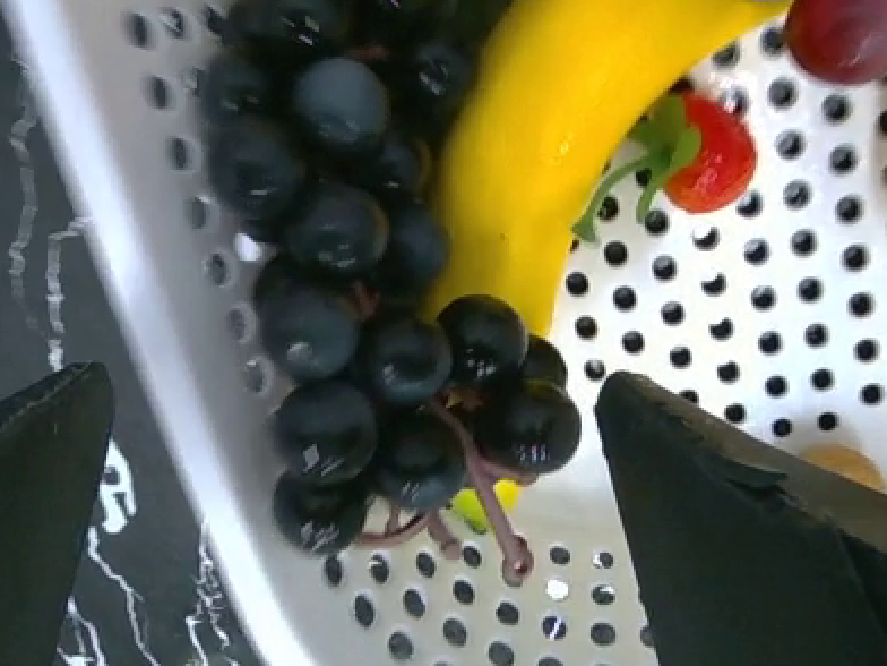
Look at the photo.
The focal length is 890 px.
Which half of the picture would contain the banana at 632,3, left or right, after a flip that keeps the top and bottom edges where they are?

Left

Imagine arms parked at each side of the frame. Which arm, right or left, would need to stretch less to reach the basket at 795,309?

Right

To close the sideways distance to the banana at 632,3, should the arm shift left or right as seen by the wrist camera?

Right

